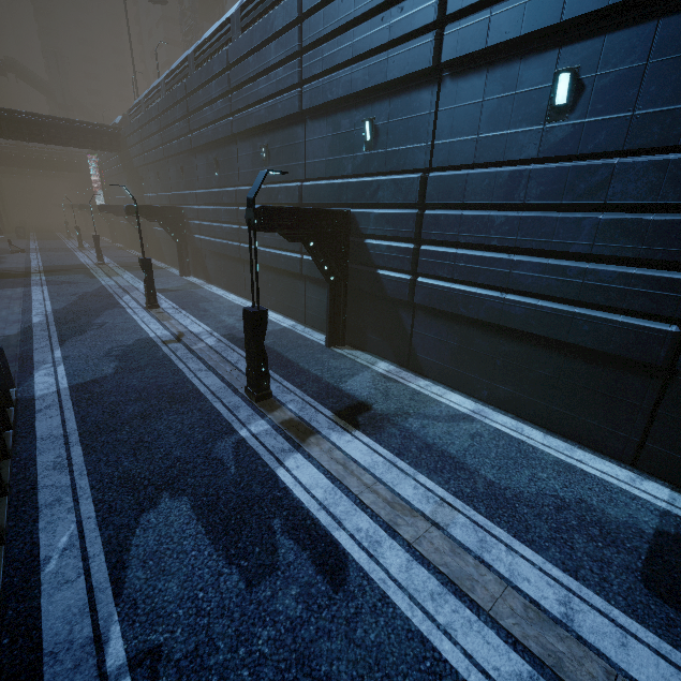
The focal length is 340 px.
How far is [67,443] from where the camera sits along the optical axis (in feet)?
23.9

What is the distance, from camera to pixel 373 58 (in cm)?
983

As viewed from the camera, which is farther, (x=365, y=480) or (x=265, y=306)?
(x=265, y=306)

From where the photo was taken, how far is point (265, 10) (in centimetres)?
1398

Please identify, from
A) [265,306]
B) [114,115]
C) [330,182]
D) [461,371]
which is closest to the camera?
[461,371]

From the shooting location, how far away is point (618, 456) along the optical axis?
7329 mm

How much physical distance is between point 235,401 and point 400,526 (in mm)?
5365

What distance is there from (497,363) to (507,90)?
6.30 meters

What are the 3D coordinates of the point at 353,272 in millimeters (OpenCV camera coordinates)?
(462, -2409, 12238)

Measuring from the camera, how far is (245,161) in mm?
16980

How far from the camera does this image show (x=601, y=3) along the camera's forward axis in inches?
237

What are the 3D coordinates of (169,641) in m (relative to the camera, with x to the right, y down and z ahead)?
(-1.99, 3.52, 4.02)

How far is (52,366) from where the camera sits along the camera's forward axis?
35.2ft

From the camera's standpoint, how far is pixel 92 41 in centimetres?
7382

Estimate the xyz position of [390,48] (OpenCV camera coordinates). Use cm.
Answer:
(139, -804, 945)

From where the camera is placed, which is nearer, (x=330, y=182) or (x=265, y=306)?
(x=330, y=182)

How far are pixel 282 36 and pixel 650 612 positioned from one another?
1803 centimetres

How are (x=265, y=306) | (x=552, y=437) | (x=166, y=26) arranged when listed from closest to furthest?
(x=552, y=437) < (x=265, y=306) < (x=166, y=26)

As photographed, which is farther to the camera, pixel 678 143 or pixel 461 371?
pixel 461 371

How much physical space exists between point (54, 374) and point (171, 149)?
2033 centimetres

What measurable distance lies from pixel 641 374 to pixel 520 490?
3.35 metres

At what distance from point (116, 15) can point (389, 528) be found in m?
113

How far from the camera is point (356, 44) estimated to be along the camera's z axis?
10.2 metres
